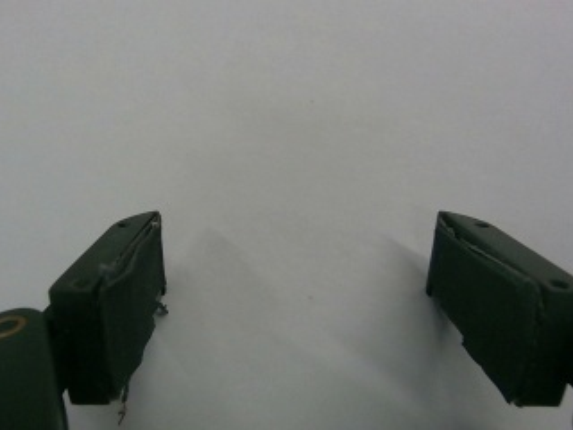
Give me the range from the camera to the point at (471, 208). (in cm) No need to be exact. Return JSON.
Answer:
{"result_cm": 12}
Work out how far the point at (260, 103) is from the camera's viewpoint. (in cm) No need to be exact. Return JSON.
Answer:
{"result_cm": 14}
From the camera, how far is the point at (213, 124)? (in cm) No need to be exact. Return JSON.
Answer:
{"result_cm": 13}
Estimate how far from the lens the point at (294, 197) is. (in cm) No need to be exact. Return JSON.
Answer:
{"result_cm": 12}
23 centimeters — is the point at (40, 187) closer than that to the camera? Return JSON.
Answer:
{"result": true}
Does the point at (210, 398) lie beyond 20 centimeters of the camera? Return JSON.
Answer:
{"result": false}
